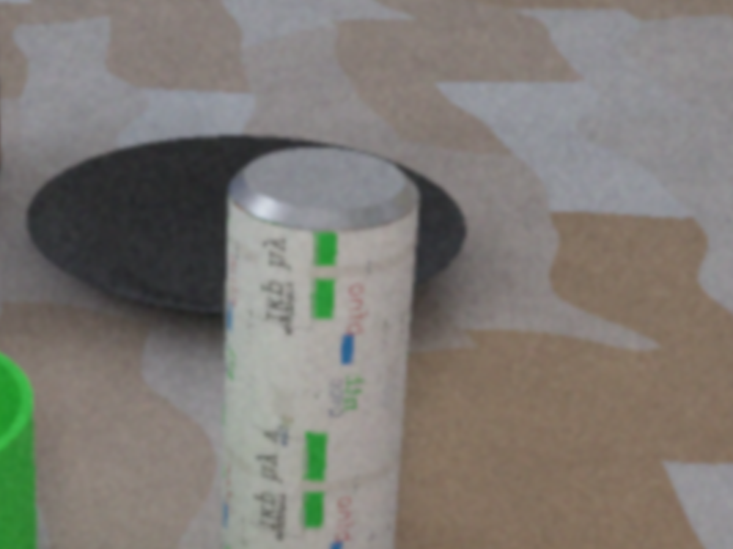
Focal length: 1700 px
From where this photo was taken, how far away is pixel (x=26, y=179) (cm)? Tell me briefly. The camera is 81.1 cm from pixel (x=26, y=179).
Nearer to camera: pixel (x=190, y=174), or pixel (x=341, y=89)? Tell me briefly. pixel (x=190, y=174)
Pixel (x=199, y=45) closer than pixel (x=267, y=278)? No
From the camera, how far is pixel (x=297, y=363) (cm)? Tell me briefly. The depth is 48.2 cm.
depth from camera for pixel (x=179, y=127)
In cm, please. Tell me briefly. That's 88.3 cm.
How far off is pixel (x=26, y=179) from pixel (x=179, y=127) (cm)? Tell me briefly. About 10.3 cm, straight-line.
